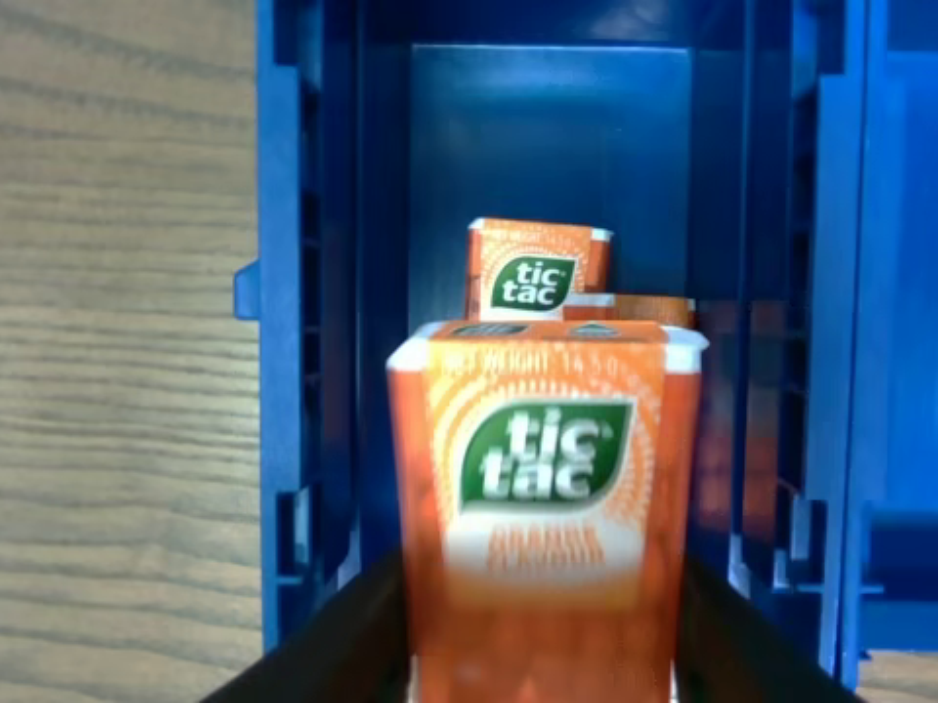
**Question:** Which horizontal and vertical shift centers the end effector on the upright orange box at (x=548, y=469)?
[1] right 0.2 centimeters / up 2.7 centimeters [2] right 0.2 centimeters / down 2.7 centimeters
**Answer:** [1]

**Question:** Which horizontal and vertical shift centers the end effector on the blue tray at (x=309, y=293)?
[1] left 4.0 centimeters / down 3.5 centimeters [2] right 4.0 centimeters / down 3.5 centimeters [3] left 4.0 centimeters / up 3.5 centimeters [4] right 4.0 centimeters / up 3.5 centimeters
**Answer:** [3]

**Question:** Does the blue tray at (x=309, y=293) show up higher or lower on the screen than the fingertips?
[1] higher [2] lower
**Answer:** [1]

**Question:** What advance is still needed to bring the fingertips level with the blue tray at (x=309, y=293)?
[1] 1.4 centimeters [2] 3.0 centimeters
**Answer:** [2]

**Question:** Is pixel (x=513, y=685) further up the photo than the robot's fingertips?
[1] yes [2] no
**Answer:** [2]

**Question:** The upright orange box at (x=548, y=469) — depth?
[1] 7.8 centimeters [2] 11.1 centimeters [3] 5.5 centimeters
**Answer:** [1]

